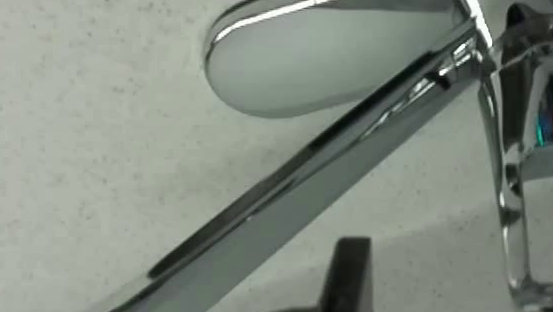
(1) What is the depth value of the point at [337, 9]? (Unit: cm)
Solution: 29.8 centimetres from the camera.
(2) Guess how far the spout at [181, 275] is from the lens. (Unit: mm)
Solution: 228 millimetres.
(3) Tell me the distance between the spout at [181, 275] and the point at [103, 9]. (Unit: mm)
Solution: roughly 127 millimetres
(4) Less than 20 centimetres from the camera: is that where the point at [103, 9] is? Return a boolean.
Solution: False
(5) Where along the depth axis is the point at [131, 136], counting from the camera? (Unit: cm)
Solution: It's roughly 35.0 centimetres from the lens.
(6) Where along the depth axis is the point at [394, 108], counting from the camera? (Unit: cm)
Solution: It's about 25.4 centimetres away.
